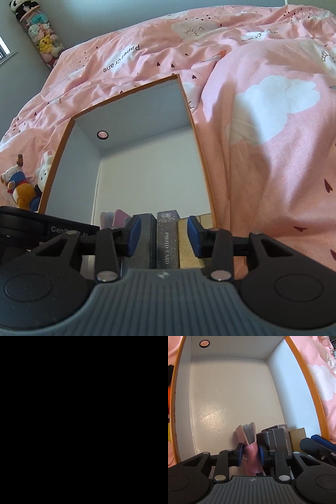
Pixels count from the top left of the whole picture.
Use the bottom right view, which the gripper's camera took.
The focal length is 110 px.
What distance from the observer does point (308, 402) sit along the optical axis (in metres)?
0.187

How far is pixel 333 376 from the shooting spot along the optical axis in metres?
0.245

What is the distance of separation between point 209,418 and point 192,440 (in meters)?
0.055

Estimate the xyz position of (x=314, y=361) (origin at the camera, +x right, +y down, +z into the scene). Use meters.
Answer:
(0.175, -0.167, 0.242)

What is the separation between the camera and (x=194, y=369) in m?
0.203

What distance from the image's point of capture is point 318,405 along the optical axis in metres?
0.167

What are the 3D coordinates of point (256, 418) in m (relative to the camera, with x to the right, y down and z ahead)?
(0.008, -0.003, 0.236)

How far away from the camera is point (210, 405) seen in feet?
0.674

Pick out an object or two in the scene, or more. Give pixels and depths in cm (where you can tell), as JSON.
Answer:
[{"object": "orange-edged box", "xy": [303, 358]}, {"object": "pink card holder", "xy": [251, 451], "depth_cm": 13.3}]

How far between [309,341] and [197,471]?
1.485ft

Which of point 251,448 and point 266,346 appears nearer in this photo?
point 251,448

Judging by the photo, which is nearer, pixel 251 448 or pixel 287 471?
pixel 287 471

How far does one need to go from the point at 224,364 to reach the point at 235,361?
0.032m

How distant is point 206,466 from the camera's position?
0.077m

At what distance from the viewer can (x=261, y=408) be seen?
9.68 inches

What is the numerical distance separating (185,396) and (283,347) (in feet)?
0.771

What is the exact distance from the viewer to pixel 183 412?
5.12 inches

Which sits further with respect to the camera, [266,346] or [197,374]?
[266,346]
